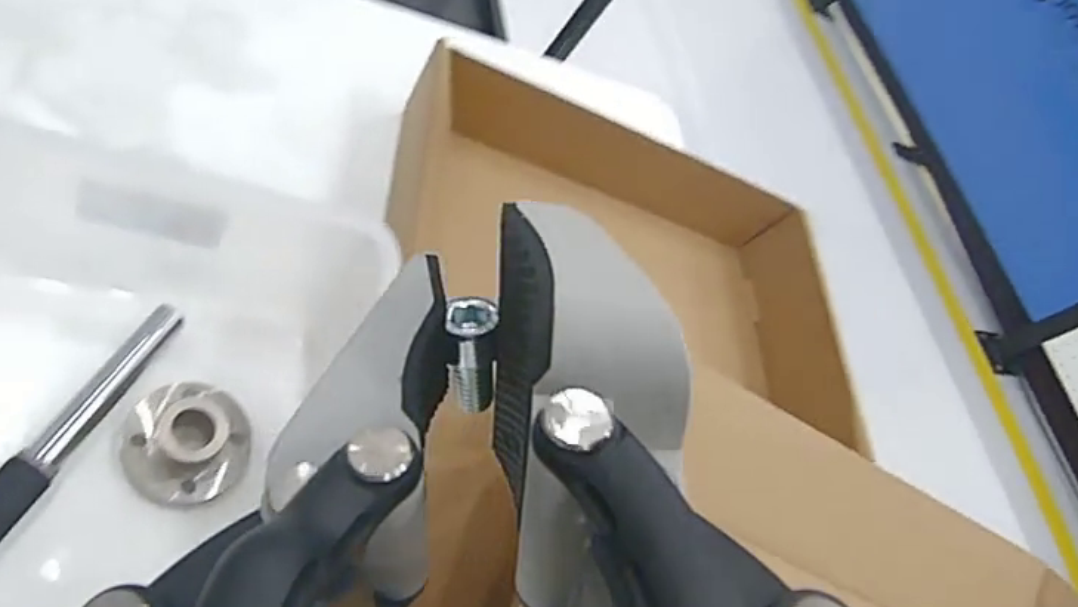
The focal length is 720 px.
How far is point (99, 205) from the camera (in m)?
0.31
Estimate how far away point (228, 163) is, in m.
0.40
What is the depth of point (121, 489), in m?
0.30
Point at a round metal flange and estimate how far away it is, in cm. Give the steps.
Position in the image: (187, 434)
Edge pixels: (121, 444), (249, 444)
Apparent span = 249 - 121 = 128 px
True span ~ 5.2 cm
Depth = focal length * true span / apparent span = 720 * 5.2 / 128 = 29.2 cm
